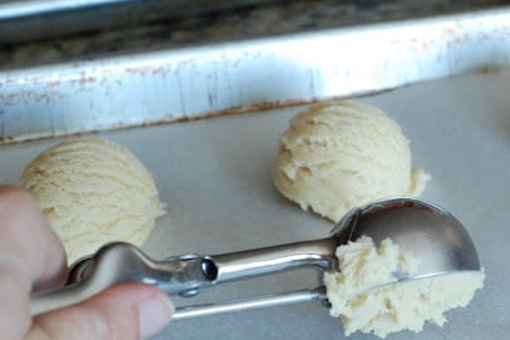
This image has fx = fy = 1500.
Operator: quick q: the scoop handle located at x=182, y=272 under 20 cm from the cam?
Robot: No
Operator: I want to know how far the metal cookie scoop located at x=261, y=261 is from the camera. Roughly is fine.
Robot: 47 cm
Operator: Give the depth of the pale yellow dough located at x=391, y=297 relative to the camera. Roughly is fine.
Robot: 50 cm
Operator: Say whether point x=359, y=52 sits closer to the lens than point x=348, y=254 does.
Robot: No
